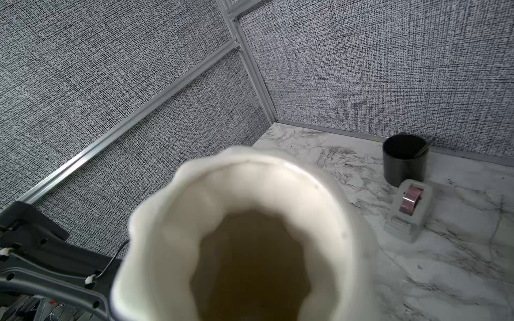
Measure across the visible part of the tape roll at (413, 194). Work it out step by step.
Actual size ≈ 5.8 cm
Edges: (404, 213), (416, 187)
Size in pixels = √((416 − 404)² + (213 − 187)²) = 29 px
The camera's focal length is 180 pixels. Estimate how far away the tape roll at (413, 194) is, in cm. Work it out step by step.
Distance from the camera = focal length × actual size ÷ size in pixels = 180 × 5.8 ÷ 29 = 36.0 cm
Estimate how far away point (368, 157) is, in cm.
55.0
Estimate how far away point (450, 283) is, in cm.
31.0
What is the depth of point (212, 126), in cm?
81.0
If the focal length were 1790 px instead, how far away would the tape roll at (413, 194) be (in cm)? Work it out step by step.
Distance from the camera = focal length × actual size ÷ size in pixels = 1790 × 5.8 ÷ 29 = 358.0 cm
